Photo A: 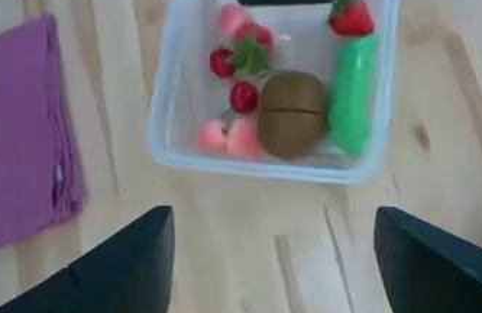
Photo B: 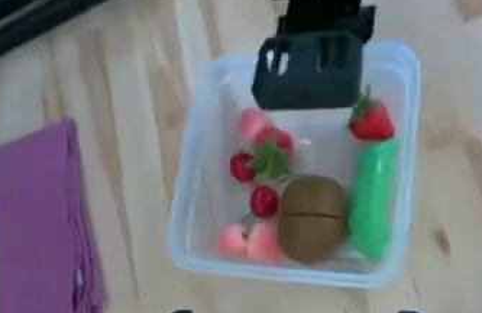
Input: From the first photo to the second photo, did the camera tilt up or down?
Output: Up.
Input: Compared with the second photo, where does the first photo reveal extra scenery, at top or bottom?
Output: Bottom.
